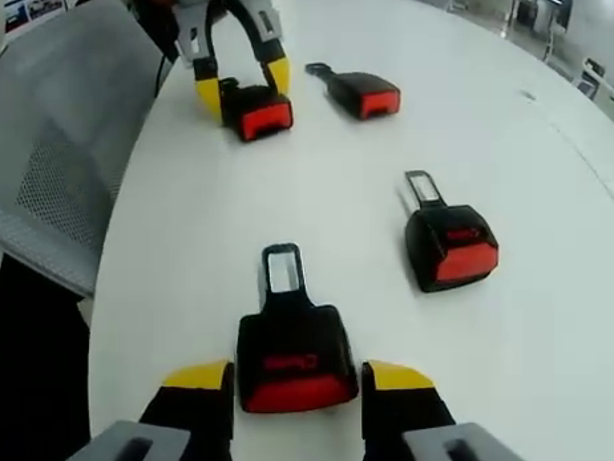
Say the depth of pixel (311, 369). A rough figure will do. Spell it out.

Ten centimetres.

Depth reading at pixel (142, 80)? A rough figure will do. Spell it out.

Thirty-three centimetres.

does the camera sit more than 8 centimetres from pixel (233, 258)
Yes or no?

Yes.

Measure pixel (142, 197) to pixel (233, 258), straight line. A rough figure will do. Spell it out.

Eleven centimetres.

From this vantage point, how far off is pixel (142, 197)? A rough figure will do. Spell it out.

Twenty centimetres.

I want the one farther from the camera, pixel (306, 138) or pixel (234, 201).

Pixel (306, 138).

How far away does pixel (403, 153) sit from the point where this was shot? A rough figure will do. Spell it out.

Twenty-five centimetres.

